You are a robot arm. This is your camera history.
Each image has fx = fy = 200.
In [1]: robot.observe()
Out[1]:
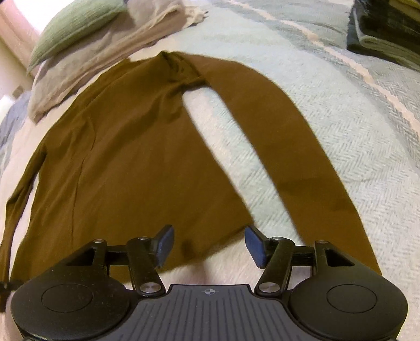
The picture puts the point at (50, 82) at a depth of 517 mm.
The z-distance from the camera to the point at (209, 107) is 285 mm.
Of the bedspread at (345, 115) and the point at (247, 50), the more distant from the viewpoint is the point at (247, 50).
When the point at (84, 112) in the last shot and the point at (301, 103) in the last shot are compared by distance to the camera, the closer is the point at (301, 103) in the last shot.
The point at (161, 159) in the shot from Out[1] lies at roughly 260 mm from the camera.
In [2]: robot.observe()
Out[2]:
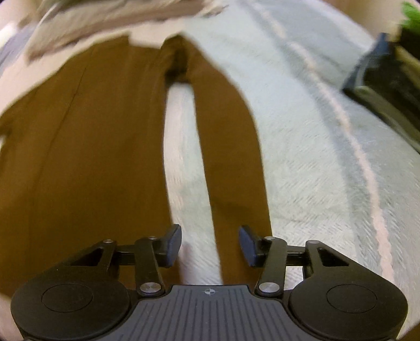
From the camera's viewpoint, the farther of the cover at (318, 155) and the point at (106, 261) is the cover at (318, 155).
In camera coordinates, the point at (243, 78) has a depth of 333 mm.
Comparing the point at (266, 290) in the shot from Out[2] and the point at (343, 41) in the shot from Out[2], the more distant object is the point at (343, 41) in the shot from Out[2].
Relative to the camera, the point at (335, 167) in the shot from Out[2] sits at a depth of 238 mm.
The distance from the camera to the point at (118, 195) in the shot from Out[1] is 244 mm.
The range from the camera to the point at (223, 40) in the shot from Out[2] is 407 mm.
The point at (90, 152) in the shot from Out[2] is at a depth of 236 mm.
